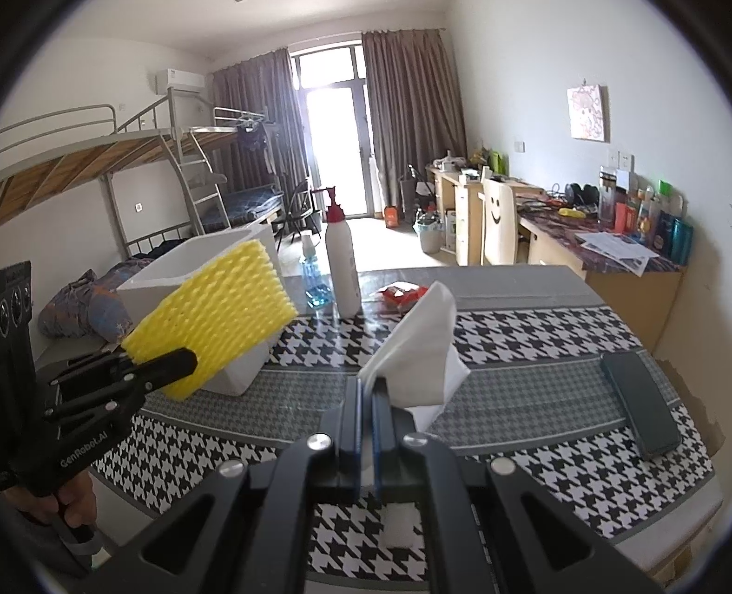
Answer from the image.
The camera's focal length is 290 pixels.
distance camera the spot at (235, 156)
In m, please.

3.438 m

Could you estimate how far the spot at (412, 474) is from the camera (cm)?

6.3 cm

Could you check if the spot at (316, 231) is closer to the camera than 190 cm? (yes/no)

no

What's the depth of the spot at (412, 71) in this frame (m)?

2.789 m

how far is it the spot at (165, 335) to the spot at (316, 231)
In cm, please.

344.7 cm

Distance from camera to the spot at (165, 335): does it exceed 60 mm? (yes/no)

yes

